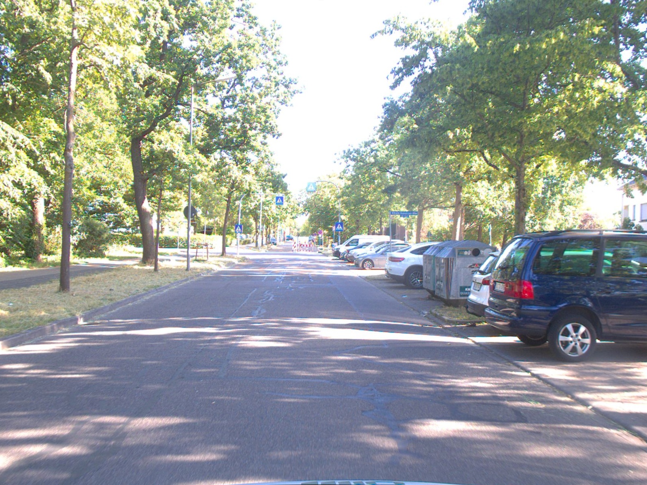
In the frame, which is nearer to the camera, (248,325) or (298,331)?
(298,331)

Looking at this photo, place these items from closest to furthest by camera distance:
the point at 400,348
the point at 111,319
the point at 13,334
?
the point at 400,348
the point at 13,334
the point at 111,319

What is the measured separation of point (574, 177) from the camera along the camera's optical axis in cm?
3148

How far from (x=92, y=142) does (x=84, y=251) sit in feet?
23.6

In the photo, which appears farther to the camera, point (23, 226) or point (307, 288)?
point (23, 226)

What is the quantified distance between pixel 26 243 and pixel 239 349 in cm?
2772

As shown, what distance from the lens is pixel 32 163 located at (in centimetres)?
2587

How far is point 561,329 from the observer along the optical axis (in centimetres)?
902

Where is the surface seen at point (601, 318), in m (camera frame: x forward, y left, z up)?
(9.12, -3.86, -1.01)

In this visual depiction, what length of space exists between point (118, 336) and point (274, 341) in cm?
281

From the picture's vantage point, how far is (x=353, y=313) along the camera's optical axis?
47.3ft

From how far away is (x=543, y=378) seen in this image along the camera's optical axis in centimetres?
779

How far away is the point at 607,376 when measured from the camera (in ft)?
26.1

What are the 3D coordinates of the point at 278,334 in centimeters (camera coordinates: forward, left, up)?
(1085, 75, -146)

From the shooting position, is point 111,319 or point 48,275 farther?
point 48,275

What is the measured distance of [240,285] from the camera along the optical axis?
893 inches

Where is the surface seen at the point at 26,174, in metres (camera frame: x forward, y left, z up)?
(26.38, 12.07, 2.62)

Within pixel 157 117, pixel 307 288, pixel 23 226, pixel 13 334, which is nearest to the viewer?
pixel 13 334

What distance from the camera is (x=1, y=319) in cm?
1199

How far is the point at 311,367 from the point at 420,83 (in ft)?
27.7

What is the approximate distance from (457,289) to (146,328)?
760 centimetres

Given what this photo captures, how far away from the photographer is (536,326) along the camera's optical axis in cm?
905

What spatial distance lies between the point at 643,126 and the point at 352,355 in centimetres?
709
